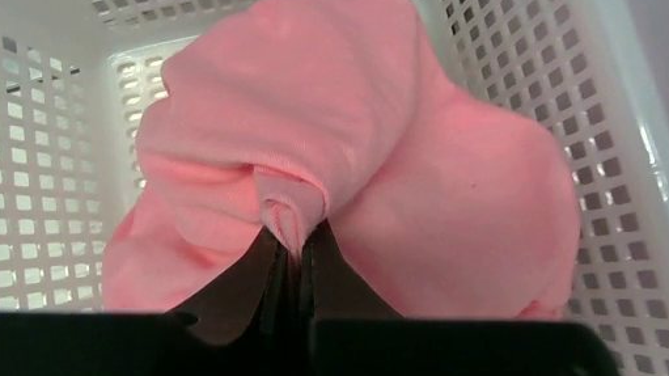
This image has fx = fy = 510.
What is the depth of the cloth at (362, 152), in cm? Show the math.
Physical size ≈ 13.1 cm
Edge pixels: (136, 147), (562, 157)
Size in the image = sqrt((562 - 136)^2 + (157 - 147)^2) = 426 px
Distance from the camera = focal length * physical size / size in the image = 510 * 13.1 / 426 = 15.7 cm
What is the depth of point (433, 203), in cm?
15.5
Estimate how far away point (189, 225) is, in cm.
14.5
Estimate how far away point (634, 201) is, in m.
0.180
